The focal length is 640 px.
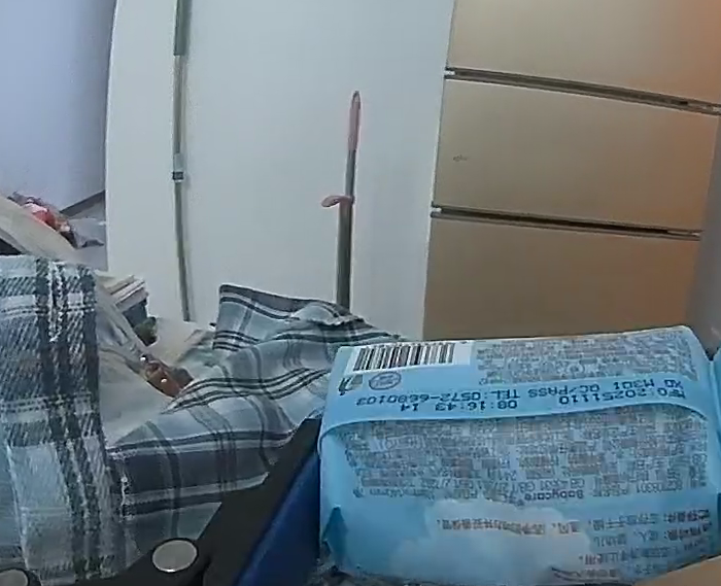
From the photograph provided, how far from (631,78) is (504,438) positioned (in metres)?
1.09

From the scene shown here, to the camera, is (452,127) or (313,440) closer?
(313,440)

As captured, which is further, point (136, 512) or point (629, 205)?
point (629, 205)

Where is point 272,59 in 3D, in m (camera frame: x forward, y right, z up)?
(1.556, -0.251, 0.590)

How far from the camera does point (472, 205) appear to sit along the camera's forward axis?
1.11 m

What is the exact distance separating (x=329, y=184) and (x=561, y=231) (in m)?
0.72

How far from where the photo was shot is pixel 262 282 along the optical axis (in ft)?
5.76

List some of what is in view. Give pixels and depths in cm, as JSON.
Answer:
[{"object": "blue wipes pack", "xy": [530, 467], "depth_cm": 9.0}]

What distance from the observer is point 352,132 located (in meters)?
1.28

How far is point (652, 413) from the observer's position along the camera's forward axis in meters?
0.09

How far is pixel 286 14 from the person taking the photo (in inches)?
59.56

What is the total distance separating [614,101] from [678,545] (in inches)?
42.63

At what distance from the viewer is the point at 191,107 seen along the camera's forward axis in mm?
1623

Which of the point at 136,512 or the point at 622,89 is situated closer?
the point at 136,512

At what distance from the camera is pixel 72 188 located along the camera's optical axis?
337.7 cm

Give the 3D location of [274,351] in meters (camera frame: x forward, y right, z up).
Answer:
(0.412, -0.057, -0.038)

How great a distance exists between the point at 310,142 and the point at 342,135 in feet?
0.28

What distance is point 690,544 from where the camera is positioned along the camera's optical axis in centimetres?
8.0
